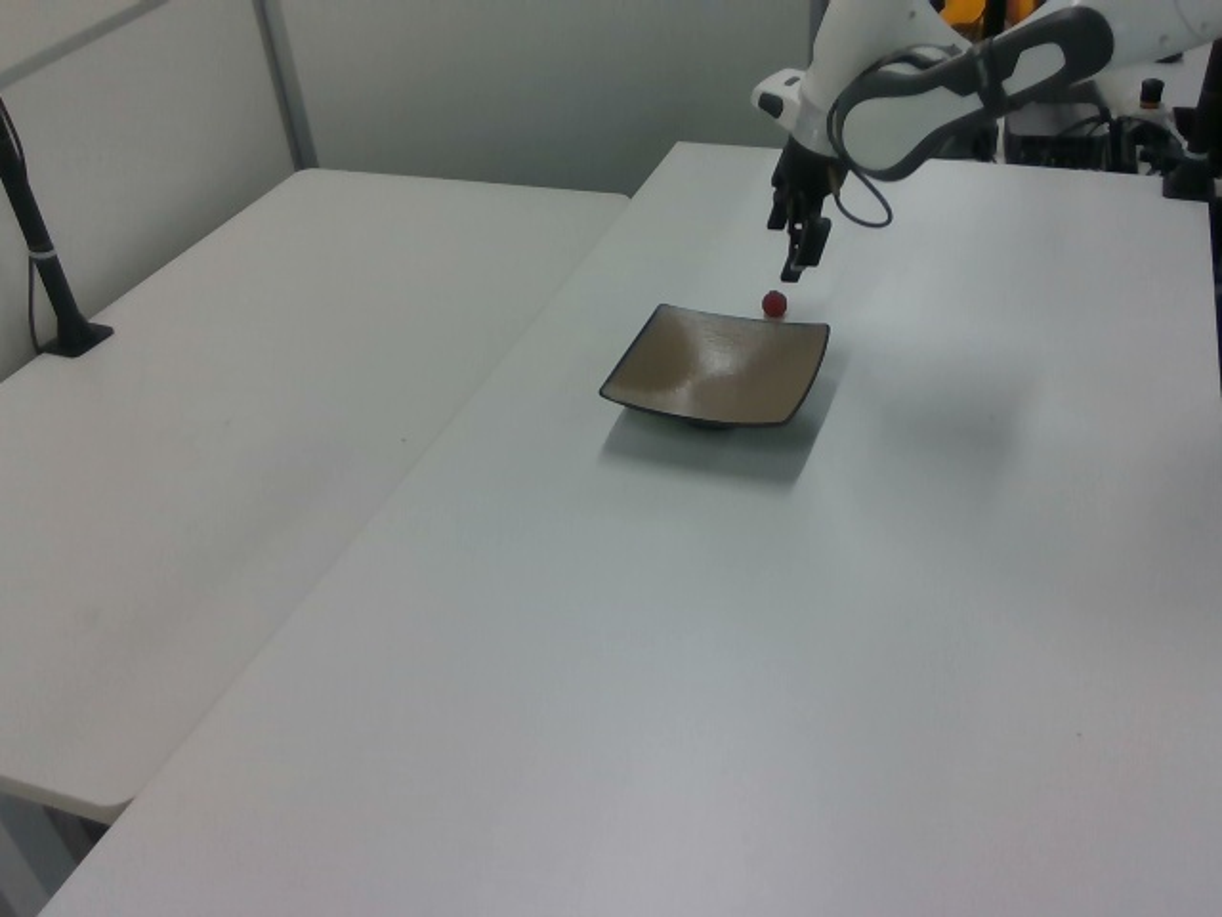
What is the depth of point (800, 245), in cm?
129.3
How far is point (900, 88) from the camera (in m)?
1.054
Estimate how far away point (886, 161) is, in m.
1.087
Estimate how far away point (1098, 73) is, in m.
0.979
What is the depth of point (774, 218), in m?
1.404
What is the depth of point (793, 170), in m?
1.268
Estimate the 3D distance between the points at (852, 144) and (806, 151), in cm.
15.6
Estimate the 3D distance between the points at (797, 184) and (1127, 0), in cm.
40.1
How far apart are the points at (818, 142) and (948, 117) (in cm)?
20.1
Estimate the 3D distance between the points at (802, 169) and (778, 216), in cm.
14.5
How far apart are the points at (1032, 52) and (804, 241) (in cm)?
35.1
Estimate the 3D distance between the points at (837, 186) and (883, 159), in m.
0.192
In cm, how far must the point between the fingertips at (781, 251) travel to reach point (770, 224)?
4.4
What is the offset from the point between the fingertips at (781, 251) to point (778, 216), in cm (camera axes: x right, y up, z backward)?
-0.3, 4.4, -1.4
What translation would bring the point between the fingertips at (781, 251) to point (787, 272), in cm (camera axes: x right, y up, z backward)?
0.1, -3.1, 4.0
